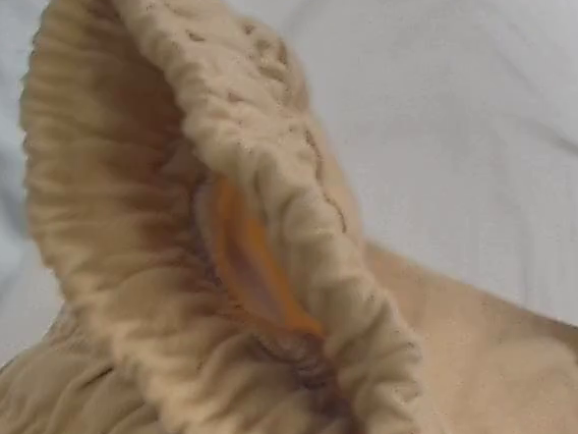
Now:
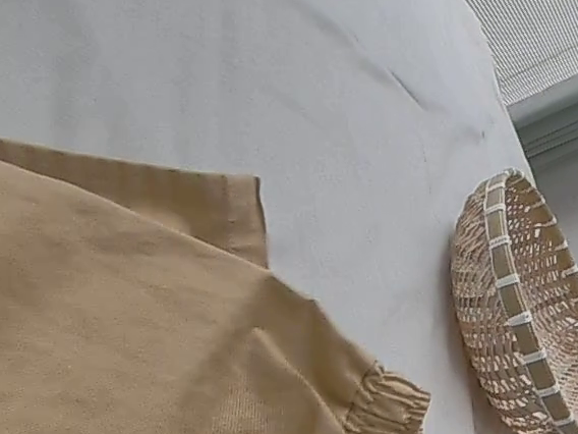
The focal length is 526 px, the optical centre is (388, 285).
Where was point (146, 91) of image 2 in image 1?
[548, 269]
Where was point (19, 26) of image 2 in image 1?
[502, 230]
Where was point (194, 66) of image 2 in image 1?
[562, 249]
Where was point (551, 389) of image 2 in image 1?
out of view
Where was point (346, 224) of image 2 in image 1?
out of view
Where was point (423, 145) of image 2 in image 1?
out of view
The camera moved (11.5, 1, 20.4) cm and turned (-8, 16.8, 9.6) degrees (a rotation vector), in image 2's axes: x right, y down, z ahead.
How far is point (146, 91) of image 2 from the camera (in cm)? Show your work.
Match in image 1: (548, 269)
Lens distortion: too large to triangulate
Depth by eye ≈ 23.7 cm
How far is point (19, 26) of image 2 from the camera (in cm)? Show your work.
Match in image 1: (502, 230)
Lens distortion: too large to triangulate
Depth by eye ≈ 18.1 cm
